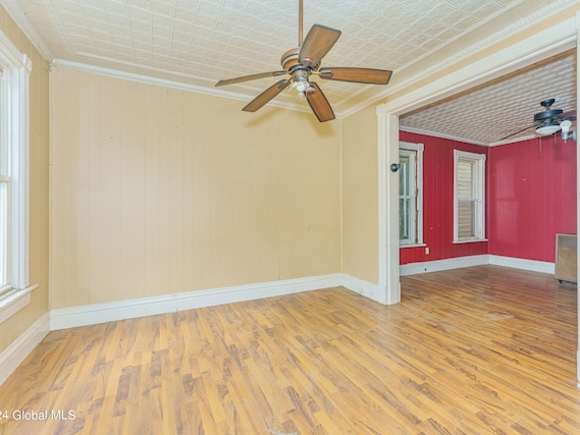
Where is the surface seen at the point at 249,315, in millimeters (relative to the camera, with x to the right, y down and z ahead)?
(-458, 1114, 3208)

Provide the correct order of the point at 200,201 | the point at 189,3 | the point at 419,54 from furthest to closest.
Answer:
1. the point at 200,201
2. the point at 419,54
3. the point at 189,3

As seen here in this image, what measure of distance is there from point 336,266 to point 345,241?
1.32ft

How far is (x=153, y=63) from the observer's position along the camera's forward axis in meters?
2.91

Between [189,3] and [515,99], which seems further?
[515,99]

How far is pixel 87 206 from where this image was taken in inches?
118

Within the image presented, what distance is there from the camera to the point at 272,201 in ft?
12.8

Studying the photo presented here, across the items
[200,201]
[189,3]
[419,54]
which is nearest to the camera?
[189,3]

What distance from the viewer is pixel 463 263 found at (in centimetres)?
573

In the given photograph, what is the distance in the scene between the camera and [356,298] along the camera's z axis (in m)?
3.75

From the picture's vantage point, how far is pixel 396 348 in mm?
2392

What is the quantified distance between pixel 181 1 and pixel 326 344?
9.66 feet

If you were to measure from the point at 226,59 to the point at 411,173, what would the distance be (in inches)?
154

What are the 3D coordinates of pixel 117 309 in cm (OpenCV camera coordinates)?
(-186, 99, 310)

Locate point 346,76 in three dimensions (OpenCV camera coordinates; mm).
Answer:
(379, -942, 1865)

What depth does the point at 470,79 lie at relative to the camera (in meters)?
2.52

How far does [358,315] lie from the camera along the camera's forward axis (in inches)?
125

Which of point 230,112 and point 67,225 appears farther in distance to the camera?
point 230,112

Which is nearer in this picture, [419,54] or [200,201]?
[419,54]

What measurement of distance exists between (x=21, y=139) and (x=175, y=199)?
1380 mm

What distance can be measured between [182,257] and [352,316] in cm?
210

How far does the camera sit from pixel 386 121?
3.47m

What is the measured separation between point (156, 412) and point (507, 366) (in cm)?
247
